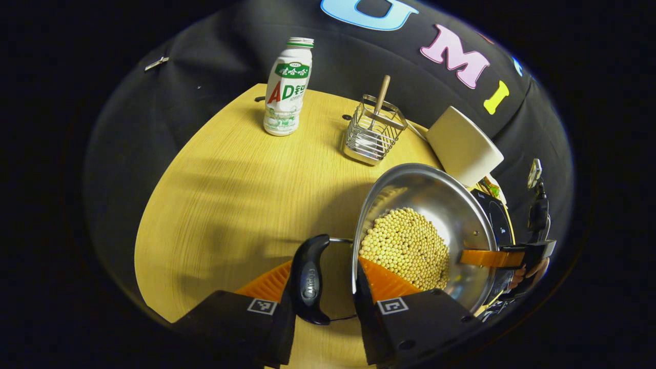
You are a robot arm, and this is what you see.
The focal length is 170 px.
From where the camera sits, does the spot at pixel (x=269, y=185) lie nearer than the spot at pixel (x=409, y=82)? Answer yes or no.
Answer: Yes
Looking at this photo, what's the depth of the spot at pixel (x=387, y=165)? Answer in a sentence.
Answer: The distance from the camera to the spot at pixel (x=387, y=165) comes out to 31.0 cm.
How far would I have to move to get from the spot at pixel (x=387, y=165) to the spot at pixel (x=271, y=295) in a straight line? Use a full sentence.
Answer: The estimated distance from the spot at pixel (x=271, y=295) to the spot at pixel (x=387, y=165) is 30.7 cm.
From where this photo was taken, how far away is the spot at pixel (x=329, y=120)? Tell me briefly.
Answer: The spot at pixel (x=329, y=120) sits 34.9 cm from the camera.
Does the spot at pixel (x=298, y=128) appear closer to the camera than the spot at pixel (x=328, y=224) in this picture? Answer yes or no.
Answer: No
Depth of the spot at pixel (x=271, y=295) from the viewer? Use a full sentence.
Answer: The spot at pixel (x=271, y=295) lies at roughly 7.4 cm from the camera.
